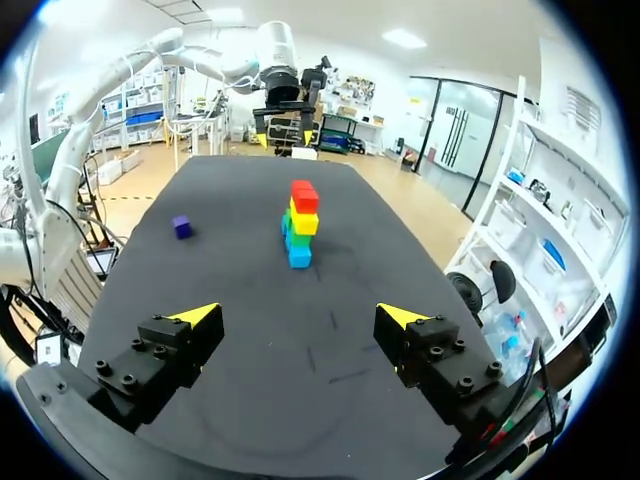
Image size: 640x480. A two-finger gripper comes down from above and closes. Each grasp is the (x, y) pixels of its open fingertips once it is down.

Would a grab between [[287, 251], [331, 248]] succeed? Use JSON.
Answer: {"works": false, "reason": "misses"}

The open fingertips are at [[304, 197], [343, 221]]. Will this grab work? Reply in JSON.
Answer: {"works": false, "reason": "finger_hits_object"}

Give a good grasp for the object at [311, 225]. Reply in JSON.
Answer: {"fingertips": [[281, 205], [324, 208]]}

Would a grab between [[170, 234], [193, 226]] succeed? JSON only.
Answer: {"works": true}

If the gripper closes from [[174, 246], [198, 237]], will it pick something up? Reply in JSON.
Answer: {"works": false, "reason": "misses"}

